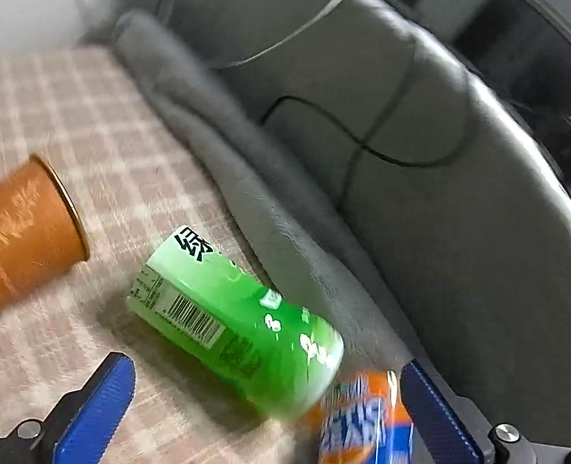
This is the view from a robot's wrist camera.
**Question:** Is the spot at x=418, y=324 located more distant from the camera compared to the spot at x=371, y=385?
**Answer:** yes

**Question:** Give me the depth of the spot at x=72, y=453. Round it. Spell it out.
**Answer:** six centimetres

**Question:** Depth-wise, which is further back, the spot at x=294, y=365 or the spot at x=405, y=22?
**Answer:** the spot at x=405, y=22

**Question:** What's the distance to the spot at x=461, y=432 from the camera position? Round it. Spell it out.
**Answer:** seven centimetres

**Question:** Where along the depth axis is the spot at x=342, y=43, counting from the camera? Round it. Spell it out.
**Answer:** twenty-three centimetres

